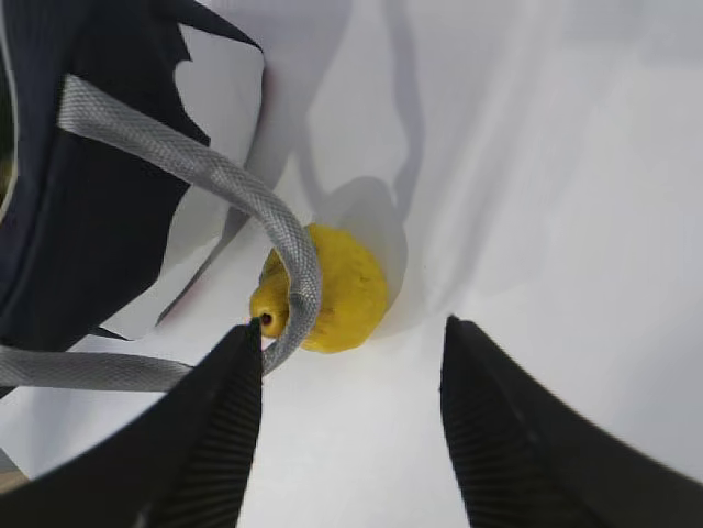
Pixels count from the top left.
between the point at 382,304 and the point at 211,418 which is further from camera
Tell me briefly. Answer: The point at 382,304 is the farther one.
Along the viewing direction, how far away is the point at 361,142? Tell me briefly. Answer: Around 14.0 inches.
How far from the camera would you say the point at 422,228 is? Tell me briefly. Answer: Estimated at 12.7 inches.
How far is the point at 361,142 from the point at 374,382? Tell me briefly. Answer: Roughly 6.0 inches.
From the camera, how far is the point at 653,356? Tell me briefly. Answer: That's 10.0 inches.
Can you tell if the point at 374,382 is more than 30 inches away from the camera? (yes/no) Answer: no
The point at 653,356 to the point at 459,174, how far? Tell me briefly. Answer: Roughly 5.4 inches in a straight line.
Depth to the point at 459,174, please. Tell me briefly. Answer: Maybe 12.4 inches.
